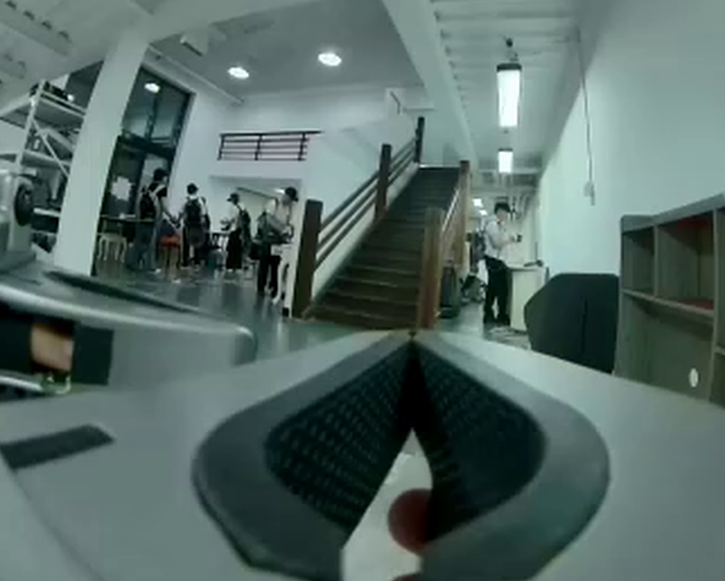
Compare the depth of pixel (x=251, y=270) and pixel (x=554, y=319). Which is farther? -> pixel (x=251, y=270)
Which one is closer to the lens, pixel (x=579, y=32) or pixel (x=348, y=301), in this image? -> pixel (x=579, y=32)
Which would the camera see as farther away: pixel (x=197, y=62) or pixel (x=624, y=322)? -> pixel (x=197, y=62)
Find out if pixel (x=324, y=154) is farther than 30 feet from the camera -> no
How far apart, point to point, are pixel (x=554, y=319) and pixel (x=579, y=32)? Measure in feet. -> 6.9 feet
